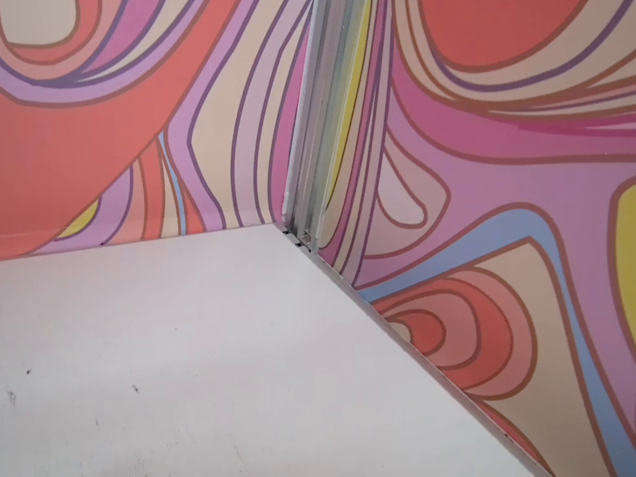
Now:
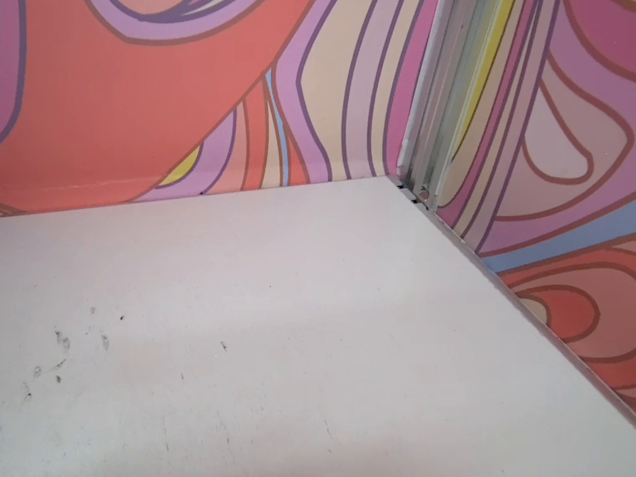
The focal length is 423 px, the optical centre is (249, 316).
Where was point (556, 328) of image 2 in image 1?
[417, 344]
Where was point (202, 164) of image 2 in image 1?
[101, 217]
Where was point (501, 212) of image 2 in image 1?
[368, 251]
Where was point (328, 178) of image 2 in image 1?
[222, 226]
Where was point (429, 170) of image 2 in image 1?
[309, 217]
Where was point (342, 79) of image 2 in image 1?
[228, 141]
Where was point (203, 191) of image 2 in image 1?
[104, 242]
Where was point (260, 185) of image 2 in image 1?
[159, 235]
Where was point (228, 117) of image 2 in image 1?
[125, 173]
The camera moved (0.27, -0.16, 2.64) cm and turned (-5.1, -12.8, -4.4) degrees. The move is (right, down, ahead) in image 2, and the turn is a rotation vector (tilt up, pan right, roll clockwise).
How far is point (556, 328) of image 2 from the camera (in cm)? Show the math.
In image 1: (417, 344)
Lens distortion: small
With the camera's turn undone = (417, 344) rotated by (5.1, 12.8, 4.4) degrees = (537, 326)
Parallax in x = 537 - 556 = -19 px
Pixels from centre = 537 - 249 = 288 px
Depth = (focal length × move right - pixels from centre × move ahead) / parallax = (423 × 0.27 - 288 × 2.64) / (-19) = (114.21 - 760.32) / (-19) = -646.11 / (-19) = 34.0 cm
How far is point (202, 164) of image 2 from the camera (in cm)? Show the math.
In image 1: (101, 217)
Lens distortion: small, but non-square pixels can throw off triangulation
Estimated depth ≈ 41.7 cm
